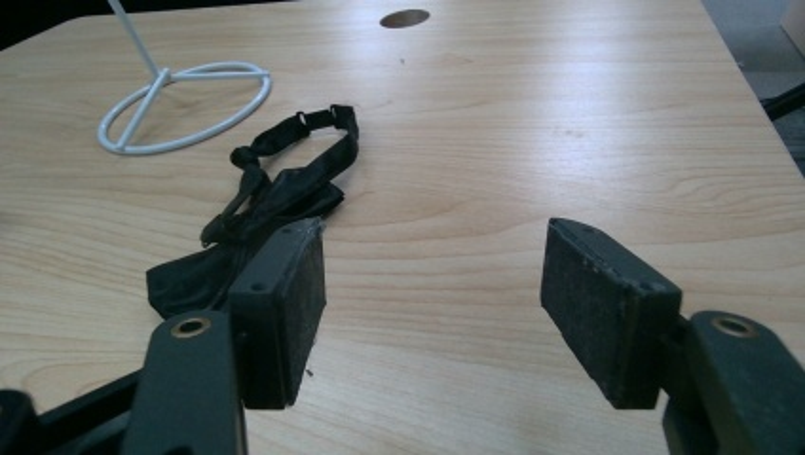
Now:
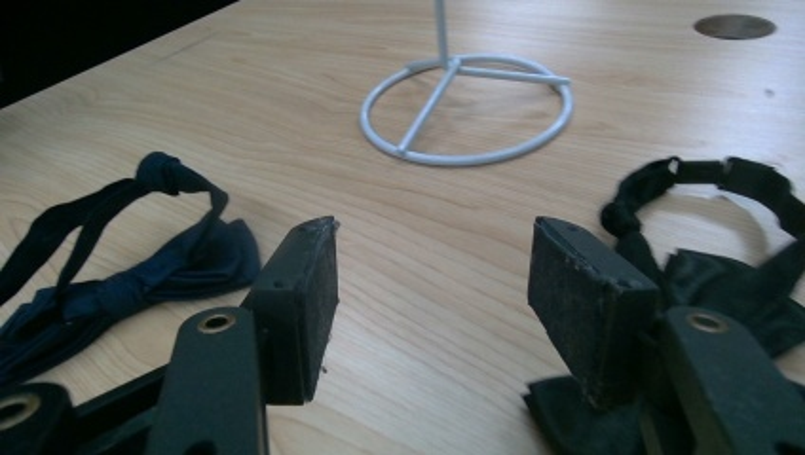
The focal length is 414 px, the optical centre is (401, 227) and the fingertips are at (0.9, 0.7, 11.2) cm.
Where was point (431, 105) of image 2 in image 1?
[144, 108]
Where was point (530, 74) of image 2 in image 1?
[241, 73]
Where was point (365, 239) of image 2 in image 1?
[76, 217]
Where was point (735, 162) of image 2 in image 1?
[335, 108]
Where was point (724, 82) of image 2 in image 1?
[379, 58]
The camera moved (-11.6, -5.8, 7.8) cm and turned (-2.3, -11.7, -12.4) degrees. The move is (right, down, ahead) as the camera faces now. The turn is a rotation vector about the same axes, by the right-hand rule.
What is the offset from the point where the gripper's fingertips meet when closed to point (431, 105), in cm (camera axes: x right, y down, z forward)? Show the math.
Same point in image 1: (144, 108)
Lens distortion: small
Without the rotation = (144, 108) rotated by (2.3, 11.7, 12.4) degrees = (276, 61)
Shift in x = 276 - 431 = -155 px
Pixels from centre = 276 - 401 = -125 px
Depth = (focal length * move right - pixels from centre * move ahead) / shift = (414 * (-11.6) - (-125) * 7.8) / (-155) = (-4802.4 - (-975)) / (-155) = -3827.4 / (-155) = 24.7 cm
Right of the camera = (x - centre x) * depth / focal length = (431 - 401) * 24.7 / 414 = 1.8 cm
Down from the camera = (y - centre y) * depth / focal length = (105 - 227) * 24.7 / 414 = -7.3 cm
From the fingertips = (right, down, depth) - fingertips = (1.8, -7.3, 24.7) - (0.9, 0.7, 11.2) = (0.9, -8.0, 13.5) cm
Between the fingers? no
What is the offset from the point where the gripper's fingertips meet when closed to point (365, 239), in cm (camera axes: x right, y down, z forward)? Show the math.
Same point in image 1: (76, 217)
Lens distortion: small
Without the rotation = (76, 217) rotated by (2.3, 11.7, 12.4) degrees = (203, 150)
Shift in x = 203 - 365 = -162 px
Pixels from centre = 203 - 401 = -198 px
Depth = (focal length * move right - pixels from centre * move ahead) / shift = (414 * (-11.6) - (-198) * 7.8) / (-162) = (-4802.4 - (-1544.4)) / (-162) = -3258 / (-162) = 20.1 cm
Right of the camera = (x - centre x) * depth / focal length = (365 - 401) * 20.1 / 414 = -1.7 cm
Down from the camera = (y - centre y) * depth / focal length = (239 - 227) * 20.1 / 414 = 0.6 cm
From the fingertips = (right, down, depth) - fingertips = (-1.7, 0.6, 20.1) - (0.9, 0.7, 11.2) = (-2.6, -0.1, 8.9) cm
Between the fingers? no
